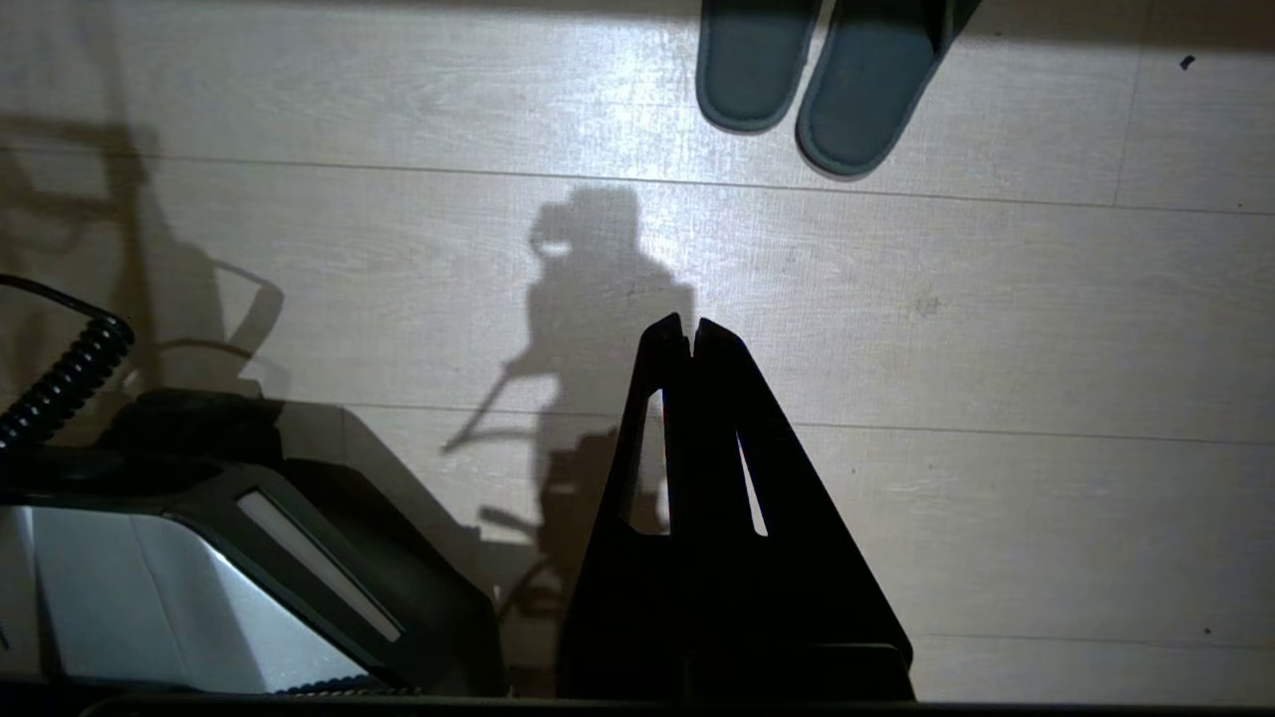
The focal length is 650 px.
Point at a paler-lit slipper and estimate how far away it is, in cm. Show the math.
Location: (892, 36)
Endpoints: (826, 41), (920, 96)
Apparent size = sqrt((920 - 826)**2 + (96 - 41)**2) = 109 px
Physical size ~ 8.4 cm
Distance from the camera = focal length * physical size / apparent size = 650 * 8.4 / 109 = 50.1 cm
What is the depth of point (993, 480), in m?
0.57
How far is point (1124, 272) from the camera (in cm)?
53.5
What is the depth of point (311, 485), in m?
0.56
